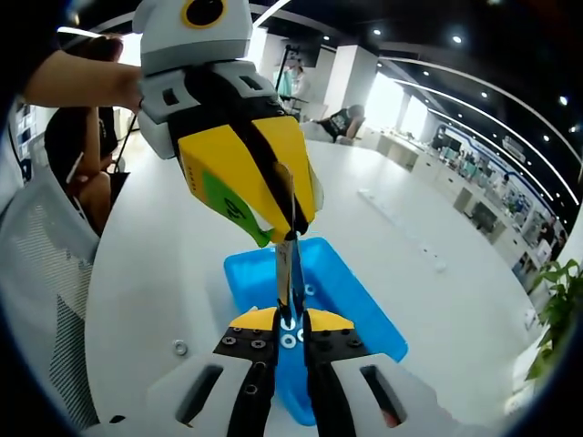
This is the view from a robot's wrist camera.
Q: closest to cam between the surface at <238, 108> and the surface at <205, 243>?
A: In this photo, of the surface at <238, 108> and the surface at <205, 243>, the one closer to the camera is the surface at <238, 108>.
Q: Need depth of the surface at <140, 279> from the camera. Measure in cm.
A: The surface at <140, 279> sits 17.4 cm from the camera.
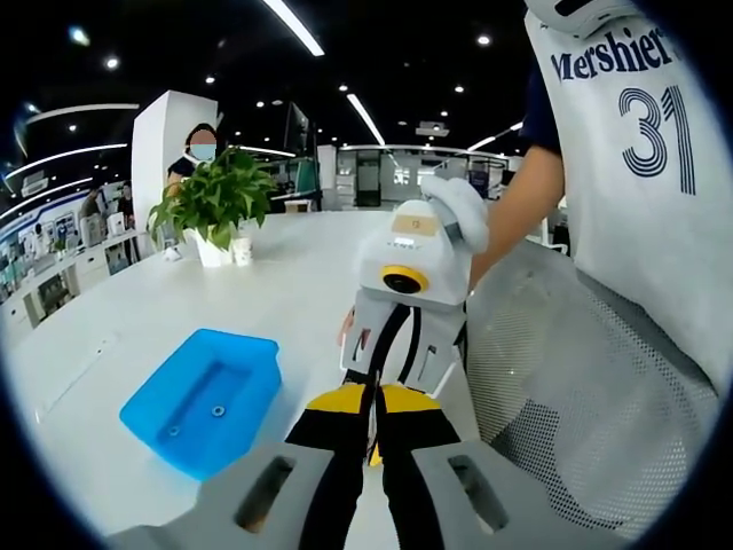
Q: closest to cam between the surface at <246, 275> and the container at <246, 361>?
A: In this photo, of the surface at <246, 275> and the container at <246, 361>, the one closer to the camera is the container at <246, 361>.
Q: Need depth of the surface at <214, 124> from the camera. Measure in cm.
A: The surface at <214, 124> sits 260.9 cm from the camera.
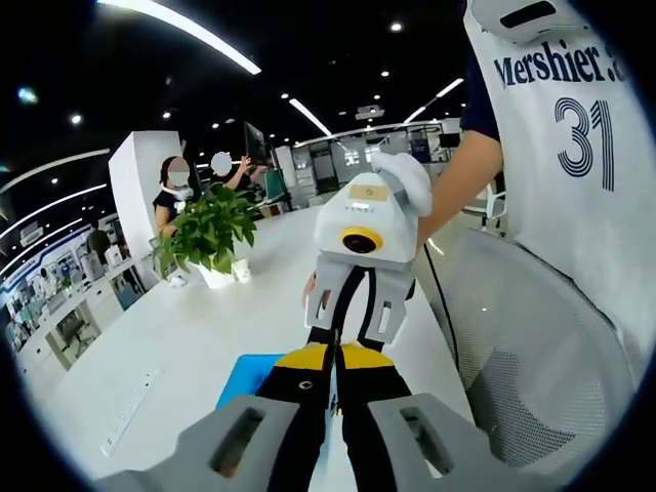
Q: closest to cam between the surface at <490, 218> and the surface at <260, 275>?
A: In this photo, of the surface at <490, 218> and the surface at <260, 275>, the one closer to the camera is the surface at <260, 275>.
Q: Need depth of the surface at <400, 279> from the camera. Measure in cm.
A: The surface at <400, 279> sits 16.9 cm from the camera.
